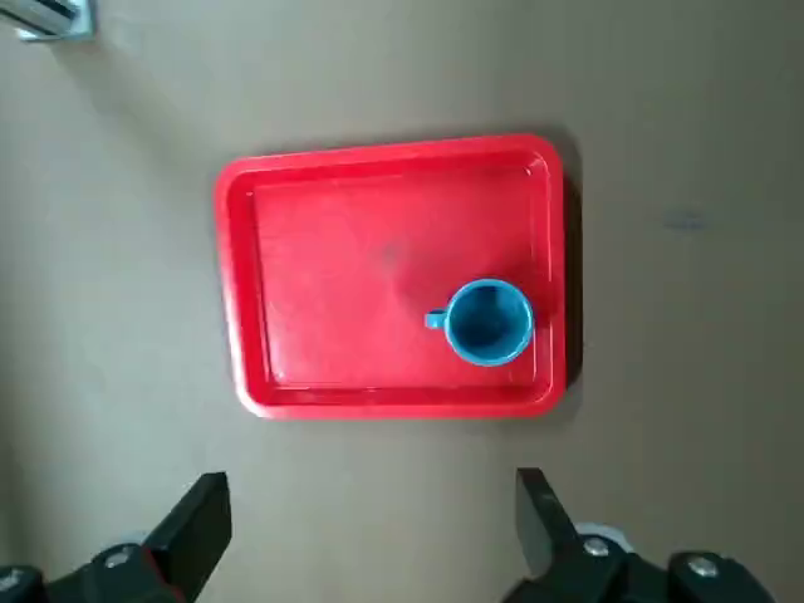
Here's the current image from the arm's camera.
Tell me the sideways distance I'd have to cover to line up with the blue cup. Use m. 0.094 to the right
What distance along the pointing axis separates the jaws from the blue cup? Use m. Just the number. 0.335
